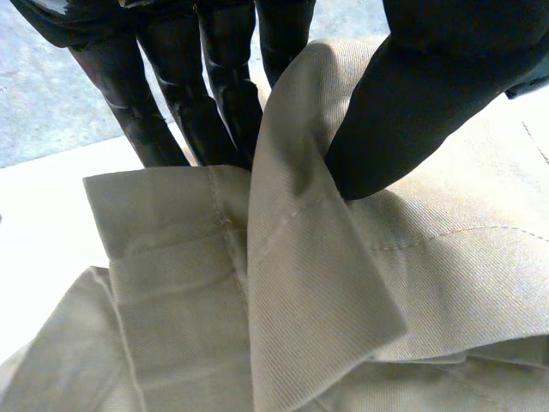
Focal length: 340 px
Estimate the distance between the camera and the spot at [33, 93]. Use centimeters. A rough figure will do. 57 cm.
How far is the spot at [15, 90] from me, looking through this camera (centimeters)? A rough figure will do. 56 cm.
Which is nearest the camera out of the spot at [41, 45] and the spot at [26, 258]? The spot at [26, 258].
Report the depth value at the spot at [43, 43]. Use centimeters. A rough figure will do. 55 cm.
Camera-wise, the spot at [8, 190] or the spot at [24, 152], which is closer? The spot at [8, 190].
